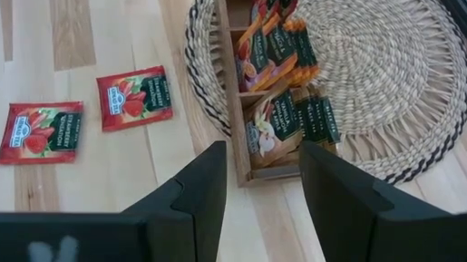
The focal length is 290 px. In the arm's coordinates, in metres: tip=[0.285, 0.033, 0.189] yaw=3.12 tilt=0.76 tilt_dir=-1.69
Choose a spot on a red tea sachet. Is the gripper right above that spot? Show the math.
Red tea sachet: at (42, 126)
Spot straight below the gripper: (227, 197)
Gap right in the image ≈ -0.197 m
Gap up in the image ≈ 0.068 m
Image right, in the arm's axes = (cos(yaw), sin(yaw)) = (cos(3.12), sin(3.12)) = (-1.000, 0.022)
Image up, in the arm's axes = (-sin(yaw), cos(yaw)) = (-0.022, -1.000)
Move = gap right × image right + gap up × image up = -0.197 × (-1.000, 0.022) + 0.068 × (-0.022, -1.000) = (0.196, -0.072) m
Target = tip + move = (0.285, 0.033) + (0.196, -0.072) = (0.481, -0.039) m
Distance to move = √(0.196² + (-0.072)²) = 0.209 m
Lined up (within 0.02 m)? 0.209 ≥ 0.02, so no
